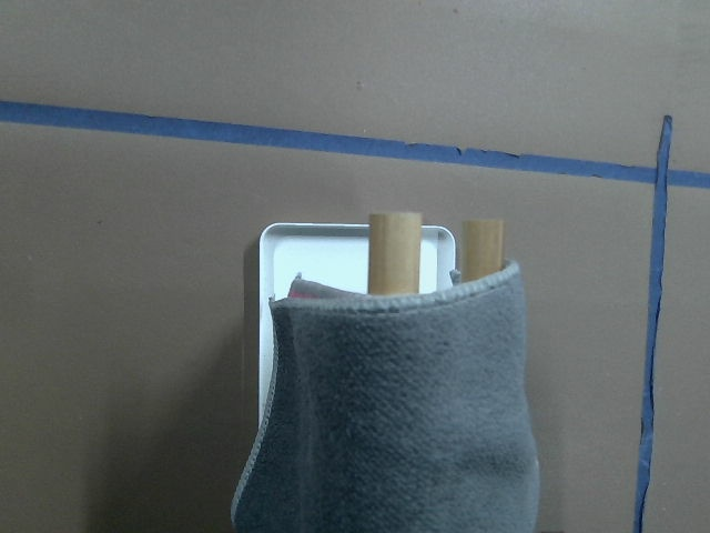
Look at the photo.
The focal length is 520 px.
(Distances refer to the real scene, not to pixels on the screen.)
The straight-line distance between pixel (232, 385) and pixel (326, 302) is 16 cm.
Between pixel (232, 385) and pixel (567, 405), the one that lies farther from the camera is pixel (567, 405).
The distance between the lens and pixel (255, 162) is 27 cm.
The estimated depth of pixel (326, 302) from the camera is 13 cm.
